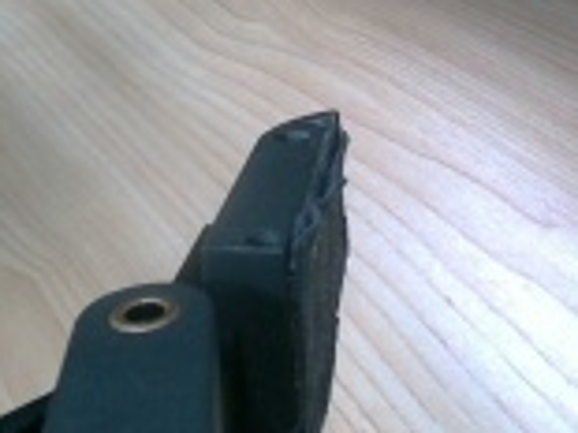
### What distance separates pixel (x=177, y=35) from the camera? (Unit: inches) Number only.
13.2

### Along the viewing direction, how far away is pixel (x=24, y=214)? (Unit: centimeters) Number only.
31.1

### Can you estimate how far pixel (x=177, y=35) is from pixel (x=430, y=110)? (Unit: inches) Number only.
5.0

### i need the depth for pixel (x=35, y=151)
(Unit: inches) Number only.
13.0

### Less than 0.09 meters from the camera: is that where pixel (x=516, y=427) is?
No

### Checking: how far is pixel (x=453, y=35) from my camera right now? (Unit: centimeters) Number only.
26.9

